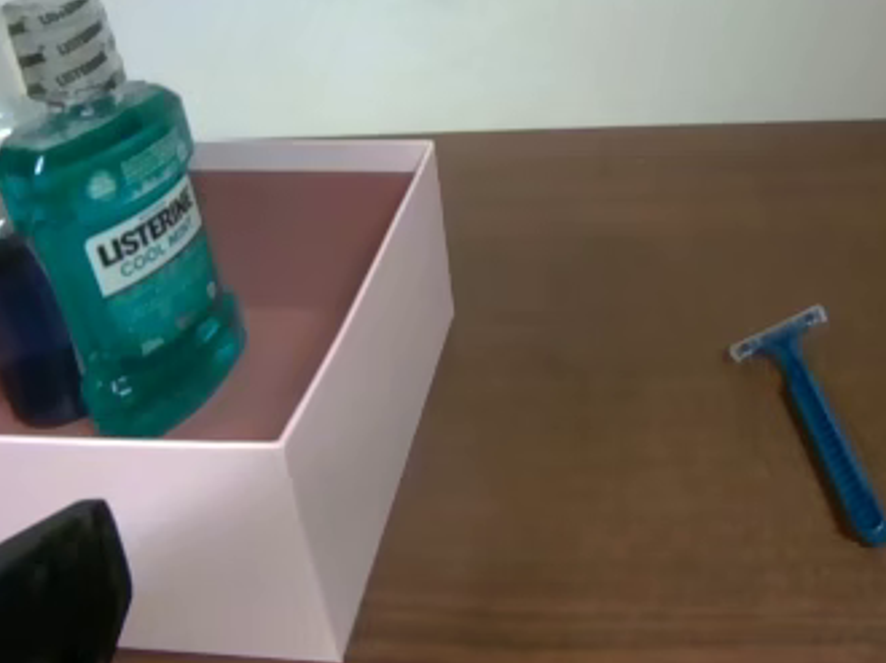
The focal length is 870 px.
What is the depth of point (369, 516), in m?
0.29
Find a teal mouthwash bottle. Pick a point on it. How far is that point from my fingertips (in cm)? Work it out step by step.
Where the fingertips would meet: pixel (540, 547), depth ≈ 9.5 cm
Teal mouthwash bottle: pixel (95, 178), depth ≈ 30.1 cm
Forward = object depth − fingertip depth = 30.1 − 9.5 = 20.6 cm
Right of the fingertips ≈ -15.5 cm
Down from the fingertips ≈ -5.2 cm
Distance = √(forward² + right² + down²) = √(20.6² + (-15.5)² + (-5.2)²) = 26.3 cm
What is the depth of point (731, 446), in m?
0.34
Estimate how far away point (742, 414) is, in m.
0.36
